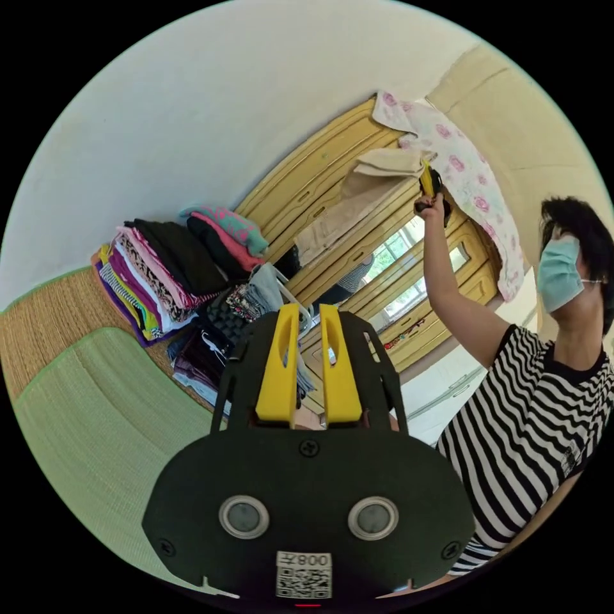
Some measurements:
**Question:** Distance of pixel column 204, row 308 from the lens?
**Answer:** 55.2 cm

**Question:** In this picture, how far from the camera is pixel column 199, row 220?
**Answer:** 79.8 cm

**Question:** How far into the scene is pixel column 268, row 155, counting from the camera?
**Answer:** 91.4 cm

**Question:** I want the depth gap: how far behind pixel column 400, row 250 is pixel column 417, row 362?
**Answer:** 42.4 cm

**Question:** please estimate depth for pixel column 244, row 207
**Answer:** 112.5 cm

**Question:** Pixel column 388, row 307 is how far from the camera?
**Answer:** 154.7 cm

